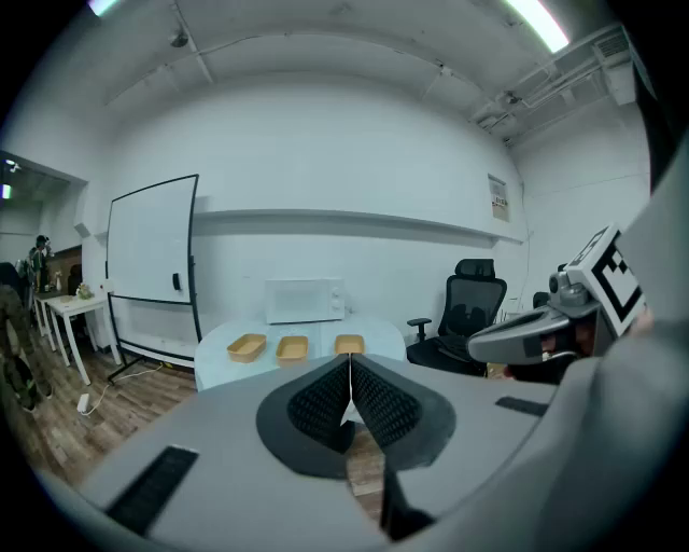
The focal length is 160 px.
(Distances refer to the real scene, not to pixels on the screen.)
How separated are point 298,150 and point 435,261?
1.55 metres

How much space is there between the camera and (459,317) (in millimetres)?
1184

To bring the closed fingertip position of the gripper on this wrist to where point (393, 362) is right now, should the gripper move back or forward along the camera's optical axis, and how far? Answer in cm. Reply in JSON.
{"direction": "back", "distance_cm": 1.8}

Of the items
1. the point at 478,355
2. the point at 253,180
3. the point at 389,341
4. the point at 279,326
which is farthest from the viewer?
the point at 253,180

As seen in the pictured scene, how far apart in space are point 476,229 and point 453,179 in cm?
55.0

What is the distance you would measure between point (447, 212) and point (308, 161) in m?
1.26

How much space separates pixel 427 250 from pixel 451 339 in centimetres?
82.3

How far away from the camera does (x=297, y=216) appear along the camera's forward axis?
48.26 inches

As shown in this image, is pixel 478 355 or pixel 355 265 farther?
pixel 355 265

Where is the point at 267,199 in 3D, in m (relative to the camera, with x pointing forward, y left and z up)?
(1.032, 0.564, 0.523)

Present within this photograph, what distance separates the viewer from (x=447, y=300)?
1.32 m

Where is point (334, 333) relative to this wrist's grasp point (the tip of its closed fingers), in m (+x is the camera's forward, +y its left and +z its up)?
(0.680, 0.071, -0.251)

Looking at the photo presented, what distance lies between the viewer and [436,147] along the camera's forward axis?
4.105 feet

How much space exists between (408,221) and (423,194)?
0.27 metres

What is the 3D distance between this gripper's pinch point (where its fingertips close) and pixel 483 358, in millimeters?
142

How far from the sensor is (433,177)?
1.26m

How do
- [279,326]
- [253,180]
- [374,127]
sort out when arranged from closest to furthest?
[279,326], [253,180], [374,127]

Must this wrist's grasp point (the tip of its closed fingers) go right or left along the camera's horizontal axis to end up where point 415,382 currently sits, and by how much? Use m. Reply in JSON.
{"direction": "right", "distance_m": 0.023}

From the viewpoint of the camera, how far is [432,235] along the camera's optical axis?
1457mm

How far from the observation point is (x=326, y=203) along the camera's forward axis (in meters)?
1.11

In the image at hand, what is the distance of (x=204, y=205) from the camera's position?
941 millimetres

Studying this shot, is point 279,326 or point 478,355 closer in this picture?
point 478,355

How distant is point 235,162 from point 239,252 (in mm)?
720

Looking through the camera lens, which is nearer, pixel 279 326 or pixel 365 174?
pixel 279 326

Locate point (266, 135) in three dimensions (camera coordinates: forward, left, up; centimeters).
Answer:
(98.4, 64.0, 110.2)

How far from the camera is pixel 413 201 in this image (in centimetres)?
123.1

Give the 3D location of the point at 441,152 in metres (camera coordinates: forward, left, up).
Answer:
(1.265, -0.949, 1.209)
